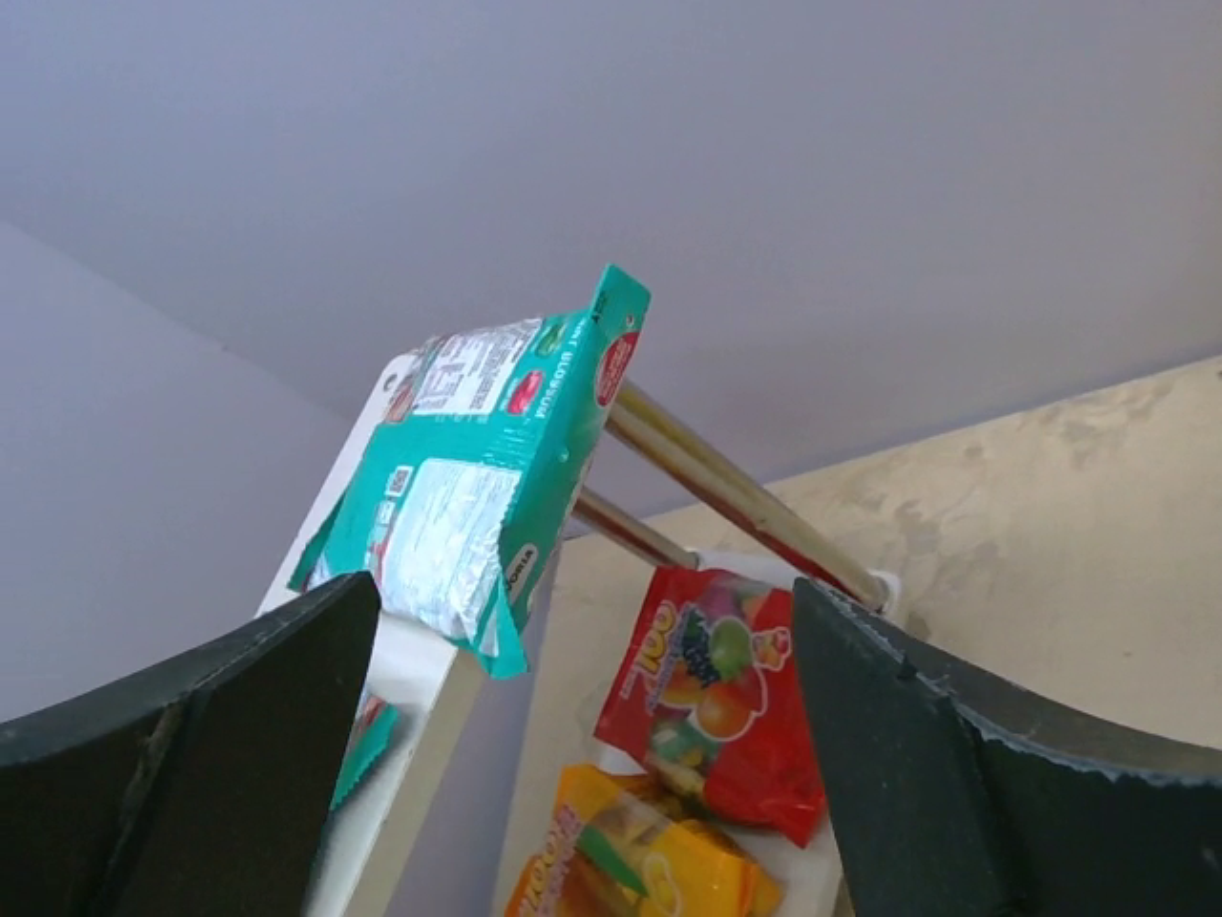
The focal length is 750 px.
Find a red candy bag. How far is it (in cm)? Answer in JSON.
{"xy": [707, 711], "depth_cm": 45.6}
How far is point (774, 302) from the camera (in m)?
0.50
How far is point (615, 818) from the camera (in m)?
0.44
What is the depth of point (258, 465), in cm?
63.2
